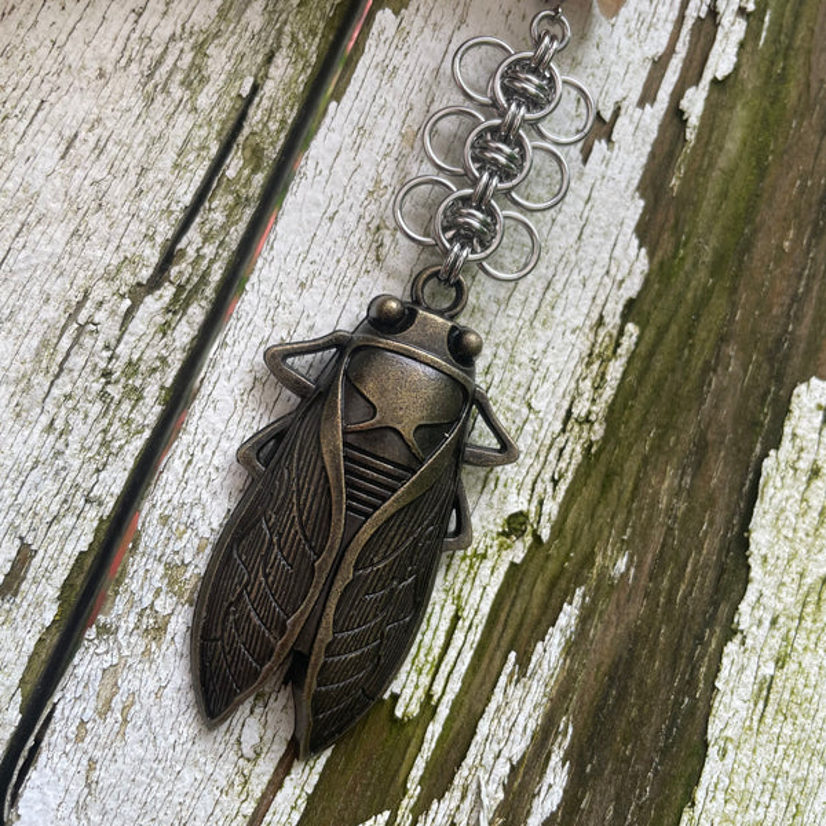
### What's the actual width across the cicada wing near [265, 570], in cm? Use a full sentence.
Width-wise, the cicada wing near [265, 570] comes in at 1.5 cm.

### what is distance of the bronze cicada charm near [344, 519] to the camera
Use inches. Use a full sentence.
The bronze cicada charm near [344, 519] has a depth from the camera of 7.2 in.

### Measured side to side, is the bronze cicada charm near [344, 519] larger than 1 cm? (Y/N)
Y

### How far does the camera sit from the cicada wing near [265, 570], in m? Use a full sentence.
Looking through the camera, the cicada wing near [265, 570] is about 0.184 m away.

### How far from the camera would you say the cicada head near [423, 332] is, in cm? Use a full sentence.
The z-distance from the camera to the cicada head near [423, 332] is 18.8 cm.

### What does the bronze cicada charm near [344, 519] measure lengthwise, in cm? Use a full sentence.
Tip to tip, the bronze cicada charm near [344, 519] measures about 6.2 cm.

